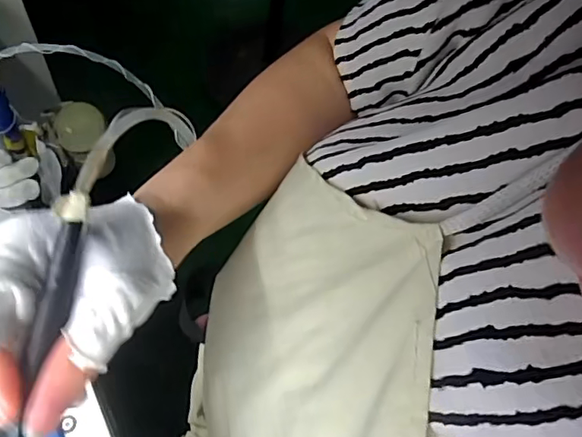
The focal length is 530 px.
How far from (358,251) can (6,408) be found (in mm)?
152

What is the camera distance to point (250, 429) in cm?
27.0

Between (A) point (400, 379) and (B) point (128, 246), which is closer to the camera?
(A) point (400, 379)

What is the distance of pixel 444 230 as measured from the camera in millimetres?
212

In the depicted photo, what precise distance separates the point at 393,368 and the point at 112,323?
0.11 metres

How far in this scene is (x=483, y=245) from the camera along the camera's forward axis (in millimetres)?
194

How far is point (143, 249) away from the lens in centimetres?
23.3

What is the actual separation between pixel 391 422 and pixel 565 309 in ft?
0.24

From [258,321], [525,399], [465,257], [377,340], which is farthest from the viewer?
[258,321]

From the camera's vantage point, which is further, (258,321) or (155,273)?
(258,321)

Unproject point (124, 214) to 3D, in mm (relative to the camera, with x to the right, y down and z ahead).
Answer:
(-80, -2, 248)

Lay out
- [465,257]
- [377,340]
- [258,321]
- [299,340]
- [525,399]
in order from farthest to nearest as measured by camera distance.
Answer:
[258,321] → [299,340] → [377,340] → [465,257] → [525,399]

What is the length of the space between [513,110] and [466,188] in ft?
0.11

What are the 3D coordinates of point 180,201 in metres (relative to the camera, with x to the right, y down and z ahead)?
(-0.059, -0.010, 0.273)

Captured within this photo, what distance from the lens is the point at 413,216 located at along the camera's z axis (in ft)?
0.73

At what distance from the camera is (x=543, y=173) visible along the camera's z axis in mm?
194

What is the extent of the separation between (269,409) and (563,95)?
178 mm

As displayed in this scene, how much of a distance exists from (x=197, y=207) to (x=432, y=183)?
0.400ft

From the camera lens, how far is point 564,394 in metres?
0.16

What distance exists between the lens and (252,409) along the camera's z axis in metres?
0.27

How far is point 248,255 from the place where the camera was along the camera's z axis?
0.987 ft

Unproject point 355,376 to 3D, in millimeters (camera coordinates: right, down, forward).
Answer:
(24, 62, 223)

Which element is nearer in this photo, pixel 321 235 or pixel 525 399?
pixel 525 399
